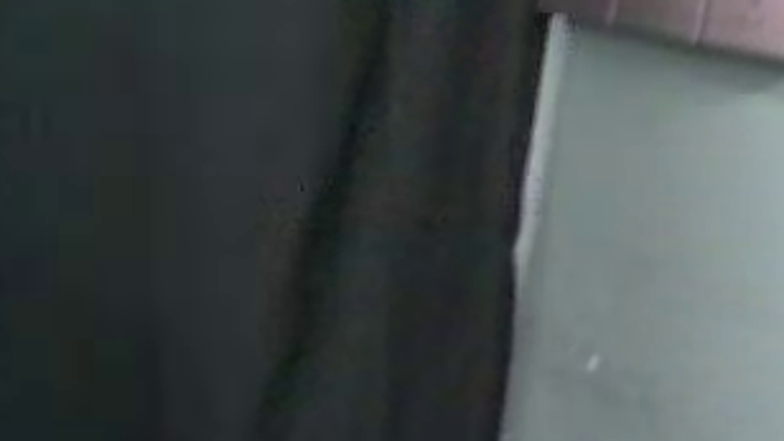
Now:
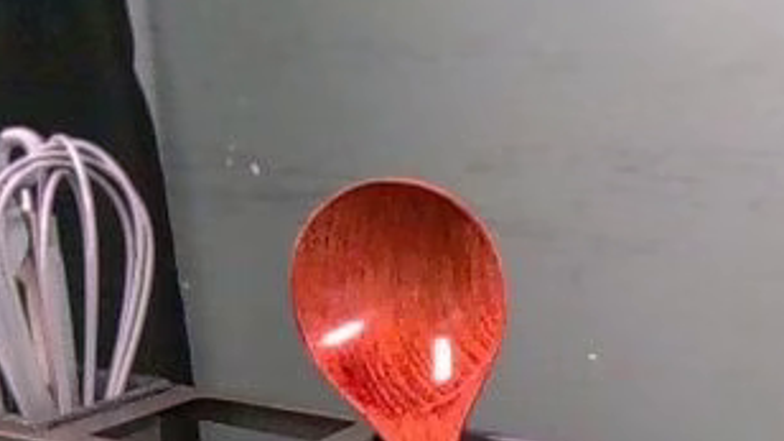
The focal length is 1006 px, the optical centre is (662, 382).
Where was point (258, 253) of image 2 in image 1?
[577, 437]
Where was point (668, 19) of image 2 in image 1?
out of view
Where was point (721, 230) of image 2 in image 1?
out of view
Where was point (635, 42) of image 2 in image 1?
out of view
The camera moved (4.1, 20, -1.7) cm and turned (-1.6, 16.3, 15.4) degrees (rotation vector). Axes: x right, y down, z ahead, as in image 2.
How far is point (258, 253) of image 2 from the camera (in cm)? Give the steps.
In image 1: (577, 437)
Lens distortion: small
With the camera's turn undone = (577, 437) rotated by (1.6, -16.3, -15.4) degrees = (293, 474)
Disparity in y = 474 - 253 = 221 px
Pixels from centre = 474 - 382 = 92 px
Depth = (focal length * move down - pixels from centre * move ahead) / disparity = (1006 * 20 - 92 * (-1.7)) / 221 = (20120 - (-156.4)) / 221 = 20276.4 / 221 = 91.7 cm
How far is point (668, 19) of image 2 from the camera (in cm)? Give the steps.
In image 1: out of view, so can't triangulate
Estimated depth ~ 76.4 cm
